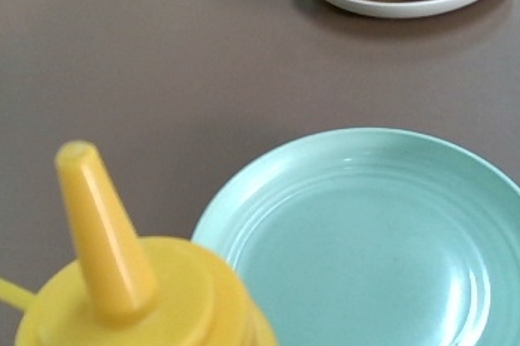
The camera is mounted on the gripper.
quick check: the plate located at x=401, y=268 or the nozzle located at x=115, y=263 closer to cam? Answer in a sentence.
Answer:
It looks like the nozzle is nearer.
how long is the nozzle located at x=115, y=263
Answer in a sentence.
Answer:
It's about 3.1 centimetres long.
